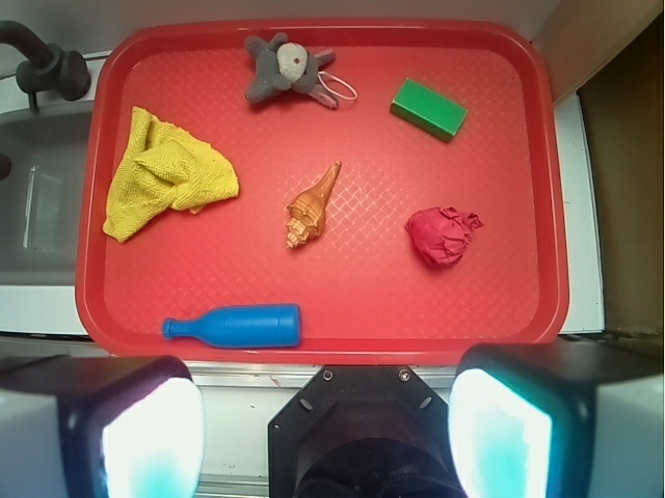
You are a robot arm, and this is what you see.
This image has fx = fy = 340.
the grey plush mouse @ 288,67 depth estimate (inches): 11.7
the tray @ 103,310 to the blue bottle @ 238,325 dist (inches): 5.3
pixel 544,295 depth from viewpoint (inches): 11.5
distance camera to the tan shell @ 311,205 (inches): 11.6
the tan shell @ 311,205 to pixel 218,325 straight line (inches): 4.9
